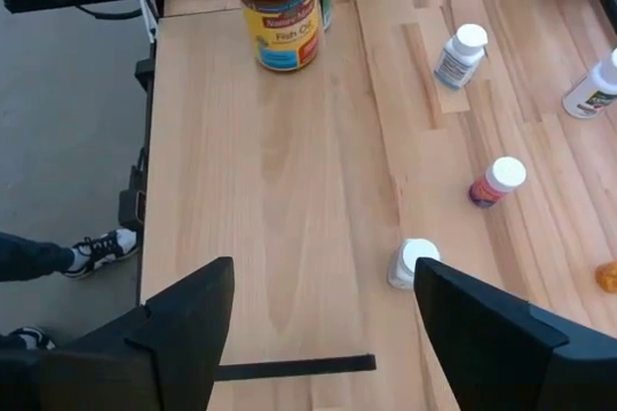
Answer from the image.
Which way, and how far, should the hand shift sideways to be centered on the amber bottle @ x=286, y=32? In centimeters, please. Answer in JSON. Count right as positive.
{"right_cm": -1.9}
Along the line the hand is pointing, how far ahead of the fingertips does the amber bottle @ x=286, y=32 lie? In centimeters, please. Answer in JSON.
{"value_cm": 29.1}
